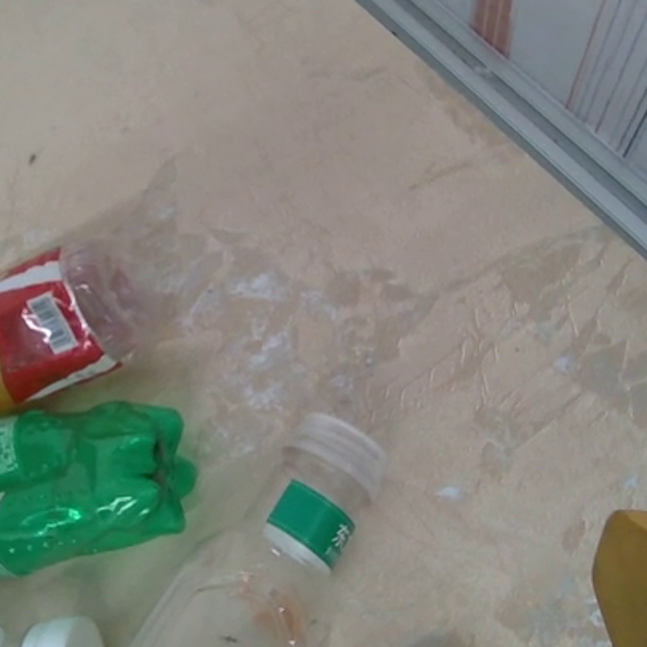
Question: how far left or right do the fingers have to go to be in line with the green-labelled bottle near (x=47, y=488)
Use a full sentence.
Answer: The left/right gap between the gripper fingers and the green-labelled bottle near (x=47, y=488) measures 9 centimetres to the left.

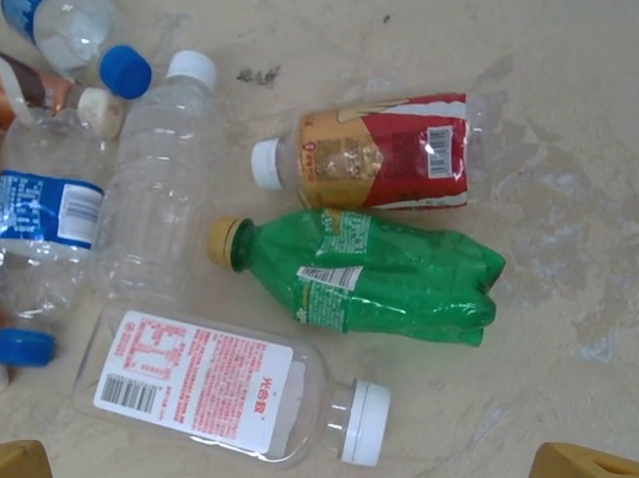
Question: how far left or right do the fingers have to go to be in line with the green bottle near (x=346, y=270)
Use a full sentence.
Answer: The left/right gap between the gripper fingers and the green bottle near (x=346, y=270) measures 3 centimetres to the right.

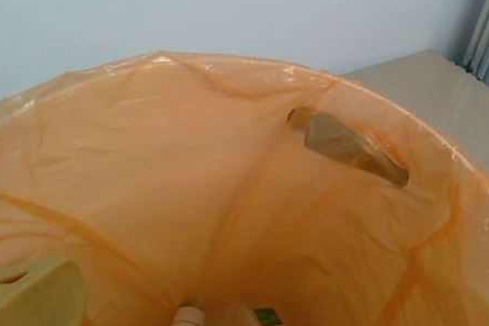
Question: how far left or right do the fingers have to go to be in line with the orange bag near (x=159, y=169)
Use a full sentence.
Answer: The left/right gap between the gripper fingers and the orange bag near (x=159, y=169) measures 9 centimetres to the left.

